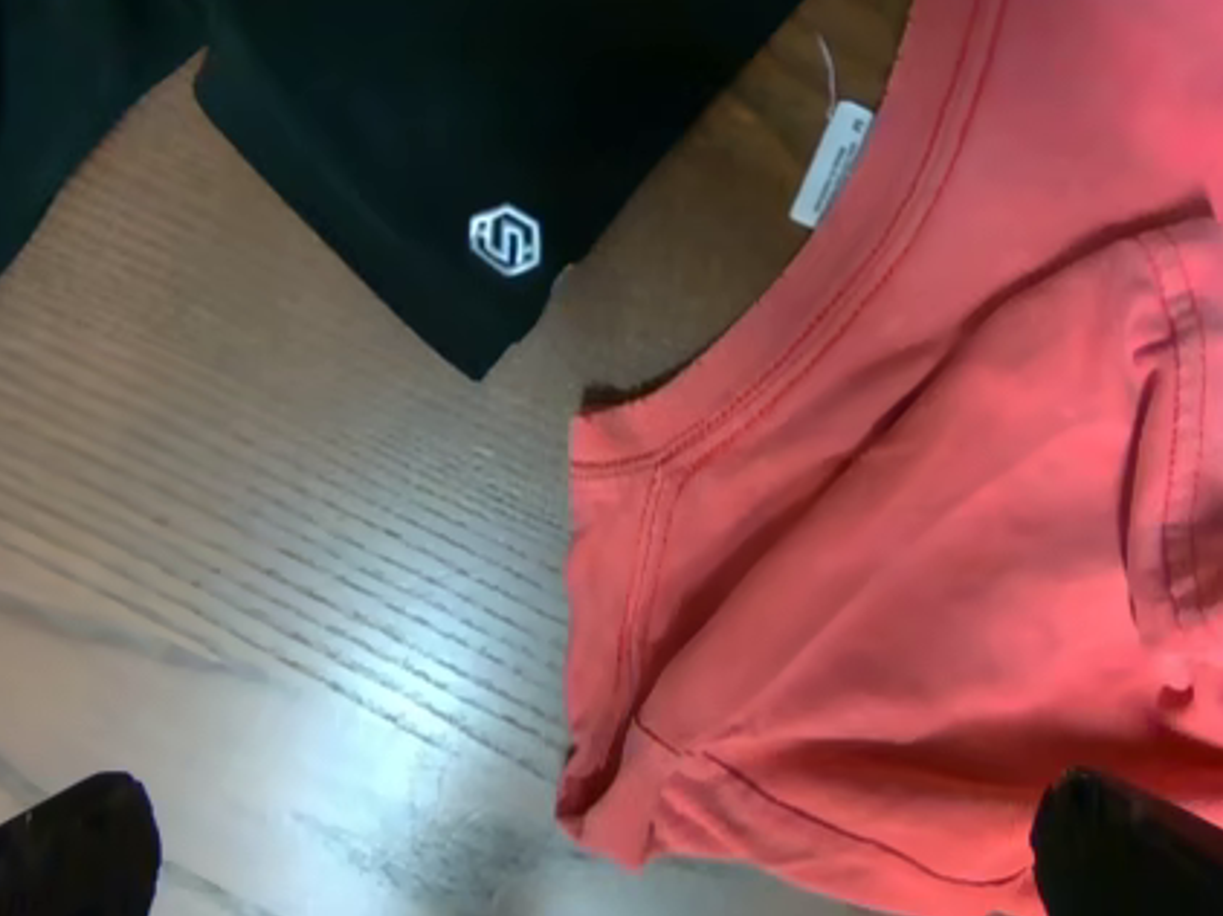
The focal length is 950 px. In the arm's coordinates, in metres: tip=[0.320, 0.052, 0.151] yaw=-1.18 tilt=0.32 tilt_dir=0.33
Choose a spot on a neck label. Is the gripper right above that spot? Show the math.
Neck label: pixel (830, 163)
Going straight down, the gripper lands at: (582, 533)
Gap right in the image ≈ 0.063 m
Gap up in the image ≈ 0.097 m
Image right, in the arm's axes = (cos(yaw), sin(yaw)) = (cos(-1.18), sin(-1.18)) = (0.381, -0.925)
Image up, in the arm's axes = (-sin(yaw), cos(yaw)) = (0.925, 0.381)
Move = gap right × image right + gap up × image up = 0.063 × (0.381, -0.925) + 0.097 × (0.925, 0.381) = (0.114, -0.021) m
Goal = tip + move = (0.320, 0.052) + (0.114, -0.021) = (0.434, 0.031) m
Distance to move = √(0.114² + (-0.021)²) = 0.116 m
Lined up (within 0.02 m)? 0.116 ≥ 0.02, so no
